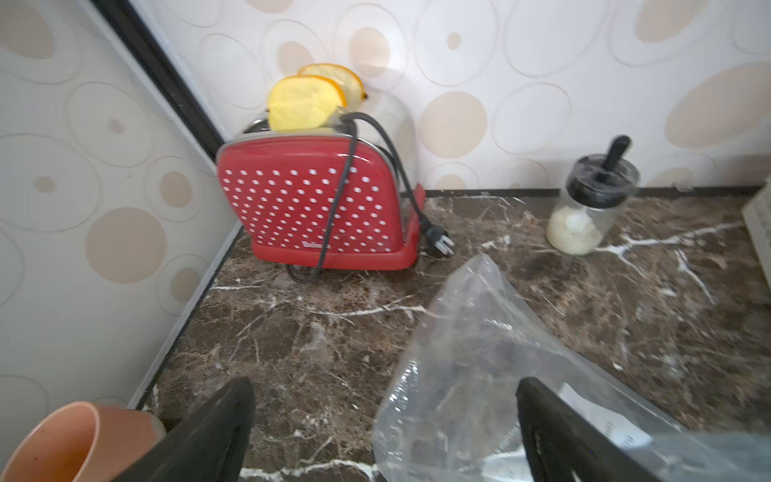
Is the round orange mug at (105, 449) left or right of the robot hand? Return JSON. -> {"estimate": "left"}
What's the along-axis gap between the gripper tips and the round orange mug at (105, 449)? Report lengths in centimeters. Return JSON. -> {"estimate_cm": 8.1}
